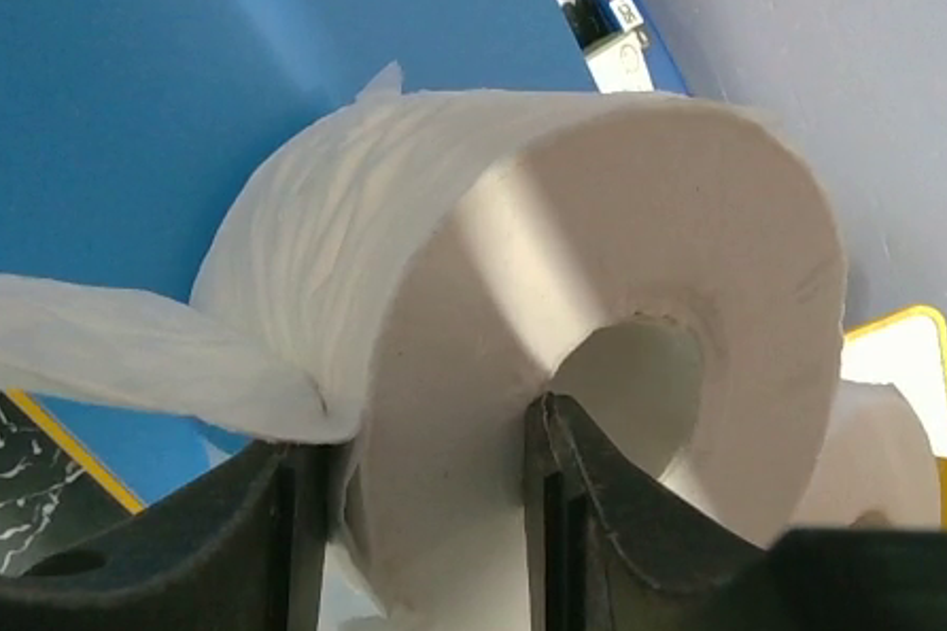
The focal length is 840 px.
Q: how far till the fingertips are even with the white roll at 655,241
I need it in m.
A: 0.012 m
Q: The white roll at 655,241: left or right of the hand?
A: right
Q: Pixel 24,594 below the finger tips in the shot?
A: yes
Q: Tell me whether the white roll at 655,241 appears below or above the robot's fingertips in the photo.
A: above
